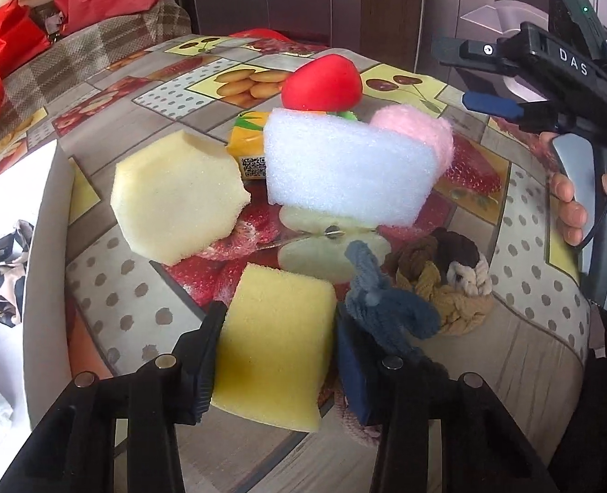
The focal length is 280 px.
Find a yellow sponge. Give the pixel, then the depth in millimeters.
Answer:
(276, 346), 95 millimeters

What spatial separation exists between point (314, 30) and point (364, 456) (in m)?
0.843

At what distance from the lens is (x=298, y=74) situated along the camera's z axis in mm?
175

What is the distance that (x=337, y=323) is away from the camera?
104 mm

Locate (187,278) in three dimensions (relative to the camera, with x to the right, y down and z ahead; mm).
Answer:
(-60, 17, 137)

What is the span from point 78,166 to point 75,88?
0.388 metres

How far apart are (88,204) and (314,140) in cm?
17.9

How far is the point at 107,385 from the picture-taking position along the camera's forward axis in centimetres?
6.2

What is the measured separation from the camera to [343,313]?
0.352 feet

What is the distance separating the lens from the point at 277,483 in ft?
0.276

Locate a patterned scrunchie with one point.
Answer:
(2, 273)

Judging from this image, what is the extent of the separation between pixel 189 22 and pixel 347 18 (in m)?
0.439

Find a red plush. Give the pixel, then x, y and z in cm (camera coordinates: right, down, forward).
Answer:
[321, 85], at (1.5, -11.2, 17.5)

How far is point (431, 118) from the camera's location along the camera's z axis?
165mm

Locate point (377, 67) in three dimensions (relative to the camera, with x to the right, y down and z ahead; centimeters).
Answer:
(10.8, -24.6, 32.5)

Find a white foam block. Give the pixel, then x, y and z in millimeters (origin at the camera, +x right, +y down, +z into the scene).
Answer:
(344, 172), at (21, -37, 136)

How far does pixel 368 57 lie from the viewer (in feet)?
1.487

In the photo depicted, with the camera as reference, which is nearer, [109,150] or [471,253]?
[471,253]

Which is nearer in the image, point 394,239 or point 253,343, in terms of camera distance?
point 253,343

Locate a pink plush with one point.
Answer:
[417, 135]

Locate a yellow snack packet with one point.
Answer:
[248,145]

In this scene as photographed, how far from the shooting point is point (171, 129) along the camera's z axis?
0.767ft

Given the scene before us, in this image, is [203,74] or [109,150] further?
[203,74]
